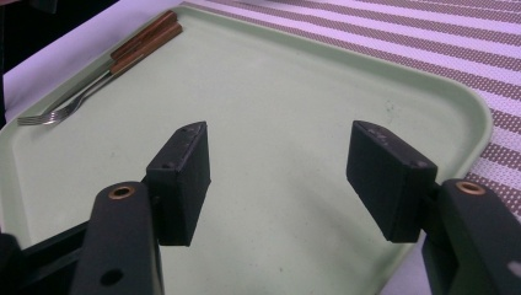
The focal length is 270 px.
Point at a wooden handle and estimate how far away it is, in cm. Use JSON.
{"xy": [123, 64], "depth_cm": 30.6}
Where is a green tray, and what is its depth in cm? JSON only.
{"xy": [279, 89], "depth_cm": 20.9}
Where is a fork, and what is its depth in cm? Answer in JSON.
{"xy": [137, 49], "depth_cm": 31.4}
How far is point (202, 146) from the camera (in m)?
0.10
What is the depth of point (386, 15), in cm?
22.8
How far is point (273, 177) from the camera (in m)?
0.16
